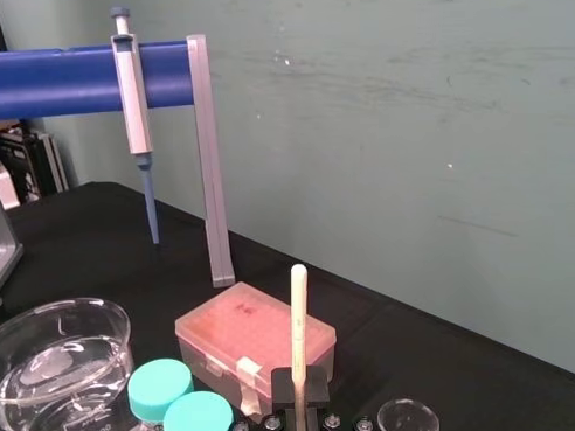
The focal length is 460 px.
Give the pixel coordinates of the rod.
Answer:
[298,325]

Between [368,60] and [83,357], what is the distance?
2.004ft

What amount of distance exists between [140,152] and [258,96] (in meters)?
0.488

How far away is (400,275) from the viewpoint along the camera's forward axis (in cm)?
84.1

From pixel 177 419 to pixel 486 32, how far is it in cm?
60.1

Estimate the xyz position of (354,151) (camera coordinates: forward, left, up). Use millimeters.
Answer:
(810, -117, 112)

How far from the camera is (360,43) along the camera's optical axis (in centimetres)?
73.0

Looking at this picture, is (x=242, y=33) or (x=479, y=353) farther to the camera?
(x=242, y=33)

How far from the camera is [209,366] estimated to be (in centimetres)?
37.1

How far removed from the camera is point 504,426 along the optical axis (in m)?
0.358

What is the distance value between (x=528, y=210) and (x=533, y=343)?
0.218 meters

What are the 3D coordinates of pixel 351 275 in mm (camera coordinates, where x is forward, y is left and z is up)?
(922, -126, -119)

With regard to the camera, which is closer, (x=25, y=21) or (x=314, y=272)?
(x=314, y=272)

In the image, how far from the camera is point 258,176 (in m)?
0.998

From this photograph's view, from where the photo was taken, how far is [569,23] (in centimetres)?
54.5

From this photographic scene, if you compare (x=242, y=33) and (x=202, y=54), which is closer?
(x=202, y=54)

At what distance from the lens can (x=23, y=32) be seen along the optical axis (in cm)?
154.4

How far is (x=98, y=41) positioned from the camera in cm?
124.2
